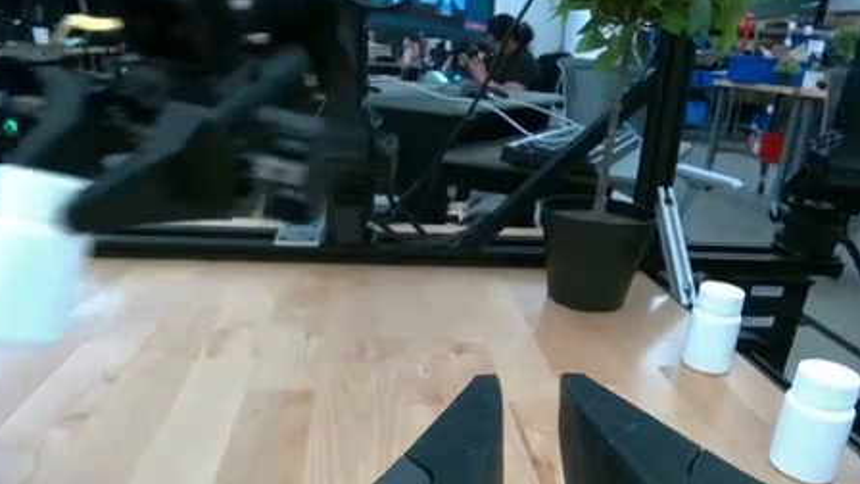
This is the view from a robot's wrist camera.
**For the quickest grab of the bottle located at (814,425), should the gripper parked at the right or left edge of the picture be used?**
Right

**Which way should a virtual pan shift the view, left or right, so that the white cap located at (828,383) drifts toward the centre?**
Right

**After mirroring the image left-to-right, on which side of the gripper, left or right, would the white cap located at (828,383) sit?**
Left

